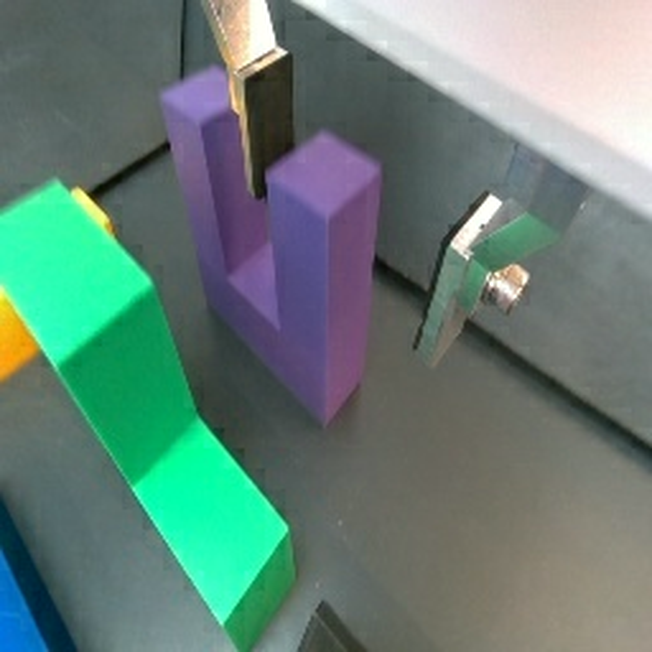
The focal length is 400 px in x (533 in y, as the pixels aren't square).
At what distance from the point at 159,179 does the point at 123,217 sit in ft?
0.132

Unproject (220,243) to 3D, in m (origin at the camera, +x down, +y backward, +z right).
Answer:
(-0.032, -0.197, -0.049)

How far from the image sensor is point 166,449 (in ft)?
0.485

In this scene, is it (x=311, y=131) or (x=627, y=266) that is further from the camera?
(x=311, y=131)

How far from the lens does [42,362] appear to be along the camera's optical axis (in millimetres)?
225

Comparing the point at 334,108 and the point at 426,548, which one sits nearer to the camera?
the point at 426,548

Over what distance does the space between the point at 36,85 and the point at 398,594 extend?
33.5 centimetres

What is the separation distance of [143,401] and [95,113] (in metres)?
0.249

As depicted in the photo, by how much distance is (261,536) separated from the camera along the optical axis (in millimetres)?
133

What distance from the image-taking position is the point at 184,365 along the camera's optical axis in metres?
0.225

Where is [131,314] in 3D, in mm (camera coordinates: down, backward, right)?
(-3, -113, -53)

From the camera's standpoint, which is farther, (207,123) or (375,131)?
(375,131)

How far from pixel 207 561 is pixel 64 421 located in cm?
12.5

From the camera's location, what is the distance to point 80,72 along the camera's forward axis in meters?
0.295

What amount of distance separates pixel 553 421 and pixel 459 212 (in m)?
0.100

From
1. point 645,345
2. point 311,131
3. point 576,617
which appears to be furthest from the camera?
point 311,131

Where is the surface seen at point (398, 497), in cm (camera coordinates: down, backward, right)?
(5.9, -18.6, 3.8)

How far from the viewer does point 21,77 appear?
0.899 ft

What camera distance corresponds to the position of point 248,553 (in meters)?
0.130

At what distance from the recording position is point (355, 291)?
16.7cm

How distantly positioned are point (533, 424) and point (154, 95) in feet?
1.084

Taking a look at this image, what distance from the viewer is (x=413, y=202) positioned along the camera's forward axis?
0.246 meters

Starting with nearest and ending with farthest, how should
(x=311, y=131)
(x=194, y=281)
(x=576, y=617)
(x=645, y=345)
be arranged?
(x=576, y=617), (x=645, y=345), (x=194, y=281), (x=311, y=131)
